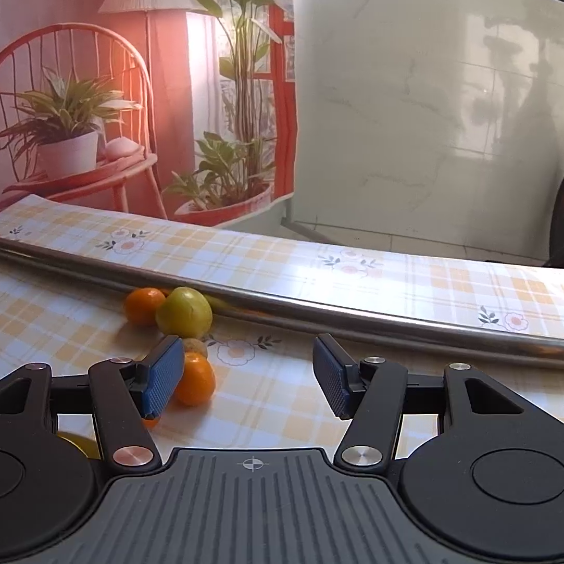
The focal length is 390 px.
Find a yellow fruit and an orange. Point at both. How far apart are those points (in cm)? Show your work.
Yellow fruit: pixel (186, 315), depth ~ 30.4 cm
Orange: pixel (198, 381), depth ~ 25.8 cm
Offset across the image ~ 4.2 cm
Depth offset = 30.4 - 25.8 = 4.6 cm
Distance = sqrt(offset across the image**2 + depth offset**2) = sqrt(4.2**2 + 4.6**2) = 6.2 cm
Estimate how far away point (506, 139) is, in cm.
108.4
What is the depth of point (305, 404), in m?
0.266
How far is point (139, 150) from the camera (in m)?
0.873
